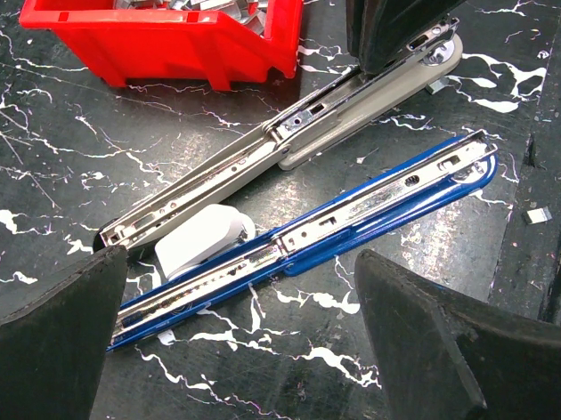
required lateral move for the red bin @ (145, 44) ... left
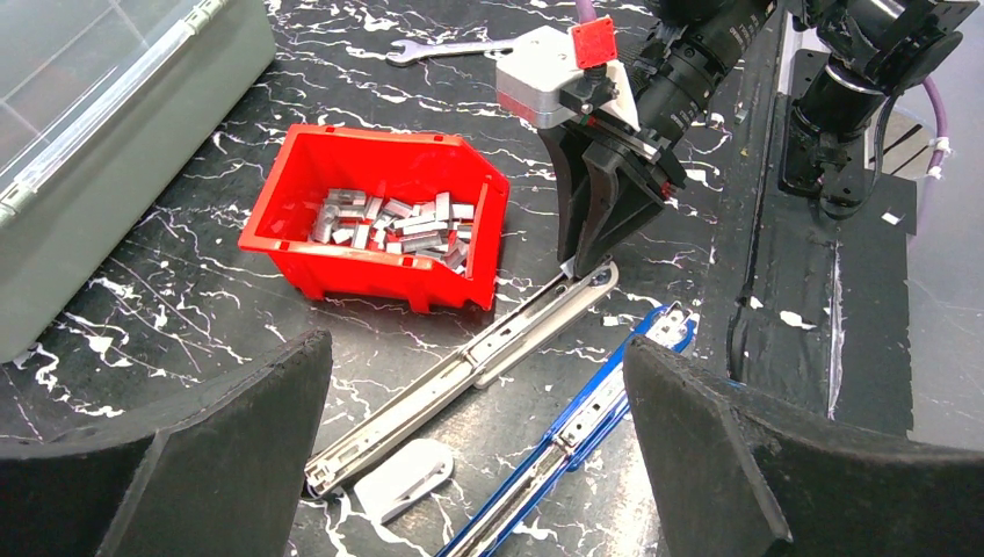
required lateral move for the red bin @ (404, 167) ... left
